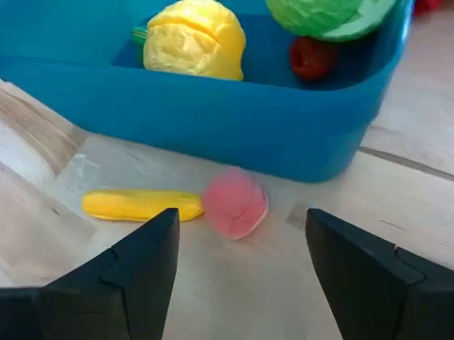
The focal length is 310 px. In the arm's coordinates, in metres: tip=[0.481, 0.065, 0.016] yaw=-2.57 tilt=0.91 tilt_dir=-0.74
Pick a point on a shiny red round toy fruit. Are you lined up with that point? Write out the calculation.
Shiny red round toy fruit: at (314, 53)
Going straight down, the gripper lands at: (265, 240)
Error right in the picture ≈ 0.032 m
Error up in the picture ≈ 0.085 m
Picture right, in the arm's axes = (cos(yaw), sin(yaw)) = (cos(-2.57), sin(-2.57)) = (-0.841, -0.541)
Picture up, in the arm's axes = (-sin(yaw), cos(yaw)) = (0.541, -0.841)
Move = error right · picture right + error up · picture up = 0.032 · (-0.841, -0.541) + 0.085 · (0.541, -0.841) = (0.019, -0.089) m
Target = tip + move = (0.481, 0.065) + (0.019, -0.089) = (0.500, -0.024) m
Length of the move = √(0.019² + (-0.089)²) = 0.091 m
Lined up (within 0.02 m)? 0.091 ≥ 0.02, so no
